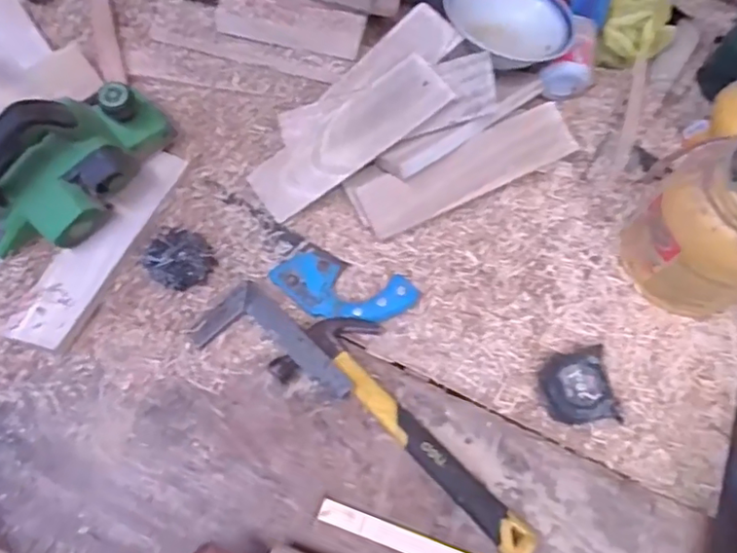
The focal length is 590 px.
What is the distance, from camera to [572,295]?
0.736 metres

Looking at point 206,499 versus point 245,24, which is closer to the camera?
point 206,499

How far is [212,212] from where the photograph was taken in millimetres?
766

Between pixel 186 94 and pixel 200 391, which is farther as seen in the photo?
pixel 186 94

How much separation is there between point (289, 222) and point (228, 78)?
0.721 ft

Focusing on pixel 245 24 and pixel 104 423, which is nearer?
pixel 104 423

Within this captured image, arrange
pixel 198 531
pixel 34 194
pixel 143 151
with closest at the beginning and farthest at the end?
1. pixel 198 531
2. pixel 34 194
3. pixel 143 151

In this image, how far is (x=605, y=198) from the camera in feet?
2.516

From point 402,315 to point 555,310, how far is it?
7.54 inches

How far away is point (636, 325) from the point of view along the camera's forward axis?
71.9 centimetres

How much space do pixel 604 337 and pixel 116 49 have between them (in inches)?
29.57

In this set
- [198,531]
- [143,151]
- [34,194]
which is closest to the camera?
[198,531]

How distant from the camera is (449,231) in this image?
762 mm

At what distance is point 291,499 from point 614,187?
21.87 inches

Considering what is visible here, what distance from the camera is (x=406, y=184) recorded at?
0.752 meters

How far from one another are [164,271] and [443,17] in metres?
0.459

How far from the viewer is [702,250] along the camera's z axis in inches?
23.97

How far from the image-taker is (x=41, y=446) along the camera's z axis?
0.640 meters

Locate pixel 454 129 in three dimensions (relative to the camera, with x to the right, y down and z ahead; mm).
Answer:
(107, -183, 732)

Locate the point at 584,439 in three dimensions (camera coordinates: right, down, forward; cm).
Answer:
(25.5, 19.2, 69.2)

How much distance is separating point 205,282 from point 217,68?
0.295 m

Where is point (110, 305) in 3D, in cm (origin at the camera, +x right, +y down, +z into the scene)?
(-31.2, 3.5, 71.1)

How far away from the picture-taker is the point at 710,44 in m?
0.884
